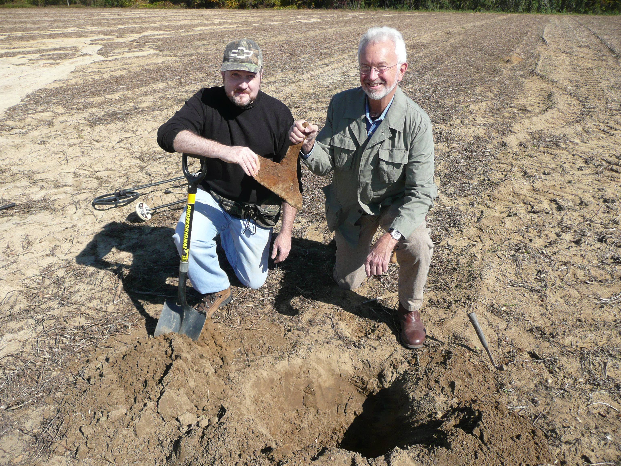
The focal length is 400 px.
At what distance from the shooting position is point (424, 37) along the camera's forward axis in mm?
15914

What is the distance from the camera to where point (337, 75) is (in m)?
9.62

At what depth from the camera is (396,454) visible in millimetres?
2100

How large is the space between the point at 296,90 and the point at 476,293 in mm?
6378

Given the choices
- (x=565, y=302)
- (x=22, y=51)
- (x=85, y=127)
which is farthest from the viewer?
(x=22, y=51)

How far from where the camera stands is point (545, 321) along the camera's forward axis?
3.01 metres

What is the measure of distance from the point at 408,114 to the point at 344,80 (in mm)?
7065

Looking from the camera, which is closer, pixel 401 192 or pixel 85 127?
pixel 401 192

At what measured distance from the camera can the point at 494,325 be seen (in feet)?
9.84

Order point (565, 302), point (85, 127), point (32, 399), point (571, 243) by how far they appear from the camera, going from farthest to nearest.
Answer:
1. point (85, 127)
2. point (571, 243)
3. point (565, 302)
4. point (32, 399)

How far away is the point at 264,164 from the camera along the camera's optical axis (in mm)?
2633

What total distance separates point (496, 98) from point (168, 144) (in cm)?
739

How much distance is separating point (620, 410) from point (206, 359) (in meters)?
2.52

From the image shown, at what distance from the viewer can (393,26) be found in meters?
19.1

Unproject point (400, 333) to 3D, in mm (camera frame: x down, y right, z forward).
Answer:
(728, 656, 2943)

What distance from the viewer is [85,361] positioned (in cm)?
269

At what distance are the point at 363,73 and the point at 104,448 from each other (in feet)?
8.67

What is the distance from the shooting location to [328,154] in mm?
2855

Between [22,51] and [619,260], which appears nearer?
[619,260]

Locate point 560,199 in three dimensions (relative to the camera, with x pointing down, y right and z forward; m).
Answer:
(-0.38, 2.79, 4.52)

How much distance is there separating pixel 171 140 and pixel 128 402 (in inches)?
63.2

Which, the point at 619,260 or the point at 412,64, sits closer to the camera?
the point at 619,260

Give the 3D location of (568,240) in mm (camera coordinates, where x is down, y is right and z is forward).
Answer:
(71, 2475, 3875)
